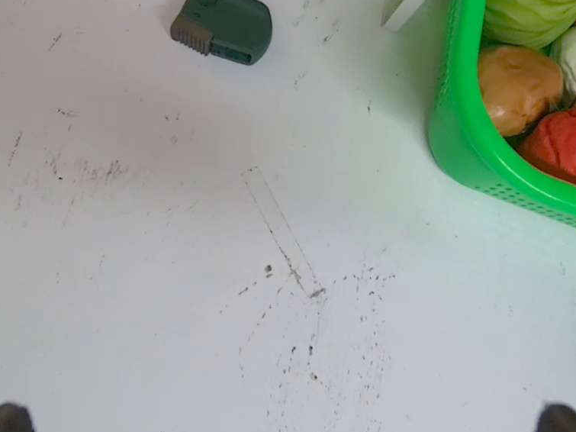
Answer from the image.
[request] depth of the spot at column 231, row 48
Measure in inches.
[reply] Estimated at 12.7 inches.
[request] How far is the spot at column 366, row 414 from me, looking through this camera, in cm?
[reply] That's 31.8 centimetres.
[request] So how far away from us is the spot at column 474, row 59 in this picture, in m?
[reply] About 0.270 metres from the camera.
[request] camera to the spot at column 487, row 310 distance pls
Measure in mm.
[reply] Its depth is about 352 millimetres.
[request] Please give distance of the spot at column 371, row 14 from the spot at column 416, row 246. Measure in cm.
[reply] roughly 16.6 centimetres
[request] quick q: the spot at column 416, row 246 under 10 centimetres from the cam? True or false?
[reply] false
